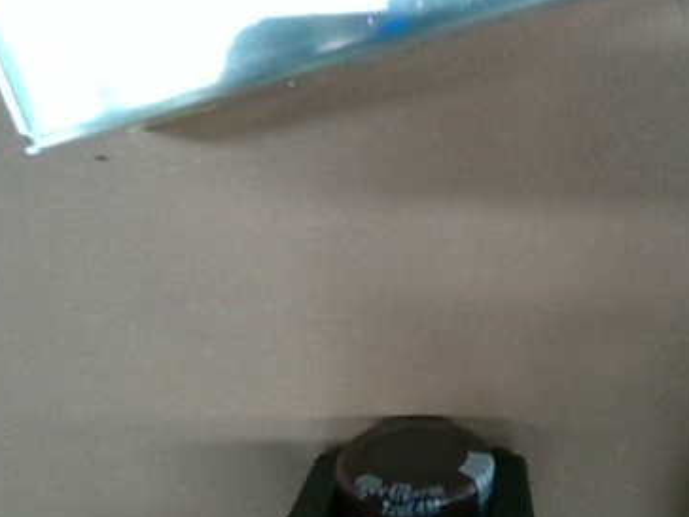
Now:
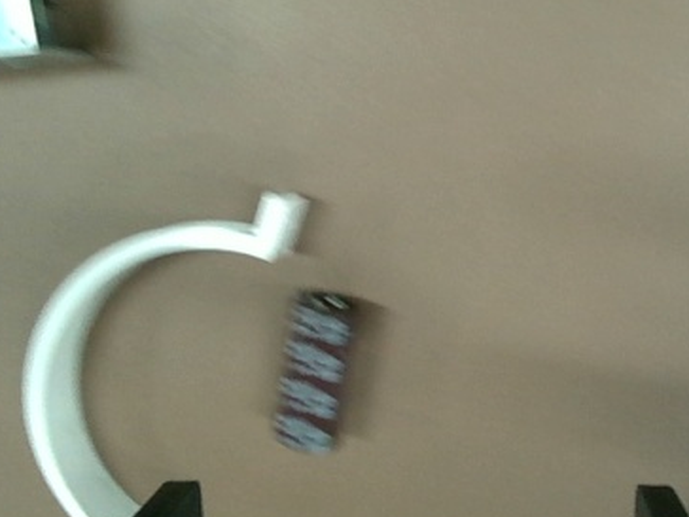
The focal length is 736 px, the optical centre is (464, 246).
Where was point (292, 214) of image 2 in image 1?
out of view
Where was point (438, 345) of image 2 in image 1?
out of view
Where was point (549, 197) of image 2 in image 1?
out of view
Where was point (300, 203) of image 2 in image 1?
out of view
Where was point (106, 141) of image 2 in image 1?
out of view
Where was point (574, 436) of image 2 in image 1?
out of view
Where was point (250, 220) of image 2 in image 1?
out of view
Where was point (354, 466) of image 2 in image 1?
out of view
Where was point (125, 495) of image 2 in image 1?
out of view
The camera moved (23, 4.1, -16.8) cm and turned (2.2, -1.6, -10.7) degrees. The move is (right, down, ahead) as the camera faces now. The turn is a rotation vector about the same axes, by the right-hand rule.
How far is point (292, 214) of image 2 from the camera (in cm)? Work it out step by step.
In image 1: out of view, so can't triangulate
Estimated depth ≈ 29.9 cm
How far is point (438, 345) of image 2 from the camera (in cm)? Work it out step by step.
In image 1: out of view, so can't triangulate
Estimated depth ≈ 31.7 cm
